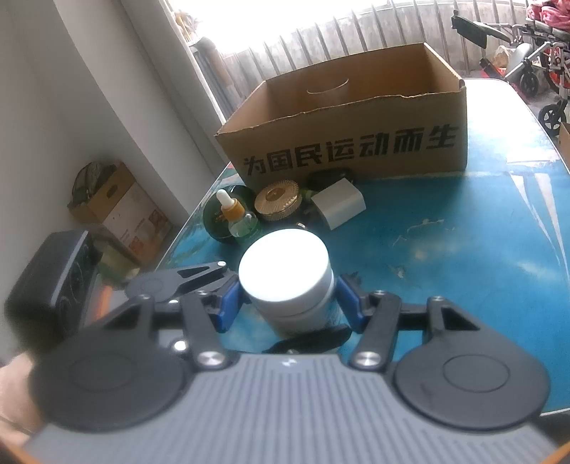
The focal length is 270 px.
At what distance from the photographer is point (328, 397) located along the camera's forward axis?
4.7cm

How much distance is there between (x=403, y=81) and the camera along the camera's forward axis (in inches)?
15.77

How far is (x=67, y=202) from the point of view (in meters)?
1.196

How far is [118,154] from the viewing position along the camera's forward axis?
1.138 m

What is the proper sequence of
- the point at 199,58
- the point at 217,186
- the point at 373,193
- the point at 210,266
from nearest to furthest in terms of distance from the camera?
the point at 210,266 → the point at 373,193 → the point at 217,186 → the point at 199,58

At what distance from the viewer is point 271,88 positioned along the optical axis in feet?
1.585

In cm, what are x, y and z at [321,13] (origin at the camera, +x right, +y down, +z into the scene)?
(23.8, -154.6, 153.0)

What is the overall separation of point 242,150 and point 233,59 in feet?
7.428

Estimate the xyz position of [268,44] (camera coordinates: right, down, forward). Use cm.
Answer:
(-17.6, -147.3, 186.9)

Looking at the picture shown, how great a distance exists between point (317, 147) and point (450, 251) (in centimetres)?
19.4

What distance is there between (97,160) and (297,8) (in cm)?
176.6

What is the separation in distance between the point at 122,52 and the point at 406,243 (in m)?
1.361

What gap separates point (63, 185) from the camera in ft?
3.826

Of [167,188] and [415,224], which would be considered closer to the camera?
[415,224]

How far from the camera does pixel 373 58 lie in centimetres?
38.9

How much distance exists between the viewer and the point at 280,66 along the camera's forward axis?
78.70 inches

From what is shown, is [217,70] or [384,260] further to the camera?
[217,70]

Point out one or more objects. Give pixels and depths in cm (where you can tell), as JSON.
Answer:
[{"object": "dropper bottle", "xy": [239, 218], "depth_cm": 27.7}, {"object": "blue table", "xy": [463, 250], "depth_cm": 21.7}, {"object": "gold-lidded jar", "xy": [280, 198], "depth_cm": 30.8}, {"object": "floor carton", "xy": [125, 207], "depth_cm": 120.7}, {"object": "white charger block", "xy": [338, 207], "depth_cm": 28.9}, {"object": "green round case", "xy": [217, 218]}]
